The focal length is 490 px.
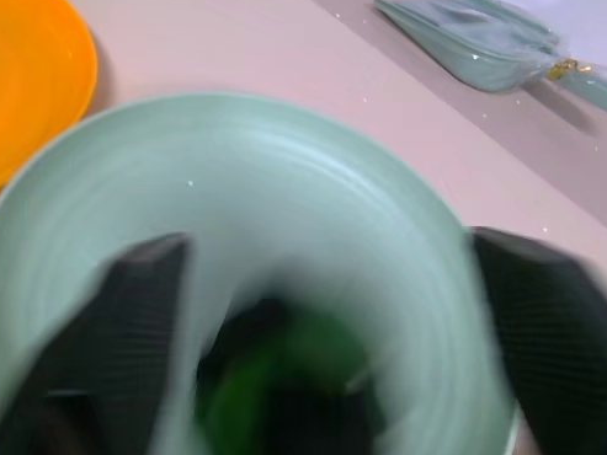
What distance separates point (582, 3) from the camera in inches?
16.81

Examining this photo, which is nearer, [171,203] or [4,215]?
[4,215]

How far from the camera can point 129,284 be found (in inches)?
2.91

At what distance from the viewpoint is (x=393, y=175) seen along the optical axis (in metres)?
0.236

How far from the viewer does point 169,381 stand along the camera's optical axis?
0.084 meters

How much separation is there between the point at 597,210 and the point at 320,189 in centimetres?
21.0

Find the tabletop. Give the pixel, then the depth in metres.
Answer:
(224, 12), 0.321 metres

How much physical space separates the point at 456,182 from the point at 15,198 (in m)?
0.230

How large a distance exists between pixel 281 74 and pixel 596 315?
0.257 m

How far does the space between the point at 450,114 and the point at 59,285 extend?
0.276 metres

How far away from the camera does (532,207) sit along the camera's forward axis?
304 mm

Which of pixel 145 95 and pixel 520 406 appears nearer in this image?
pixel 520 406

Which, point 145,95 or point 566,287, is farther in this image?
point 145,95

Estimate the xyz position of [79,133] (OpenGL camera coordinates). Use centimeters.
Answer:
(-9.1, 3.8, -19.1)

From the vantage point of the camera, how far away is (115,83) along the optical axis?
0.240m

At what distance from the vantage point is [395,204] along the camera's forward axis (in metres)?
0.231

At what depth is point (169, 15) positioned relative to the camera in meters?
0.297

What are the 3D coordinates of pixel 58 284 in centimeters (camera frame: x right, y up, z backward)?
(-8.4, -2.0, -16.2)
